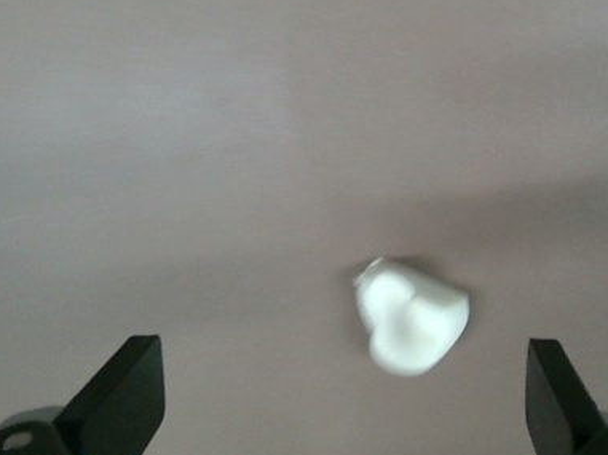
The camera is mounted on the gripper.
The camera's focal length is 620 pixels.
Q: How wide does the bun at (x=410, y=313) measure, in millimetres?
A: Best guess: 57mm.
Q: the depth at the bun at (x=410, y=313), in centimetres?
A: Around 32.3cm.
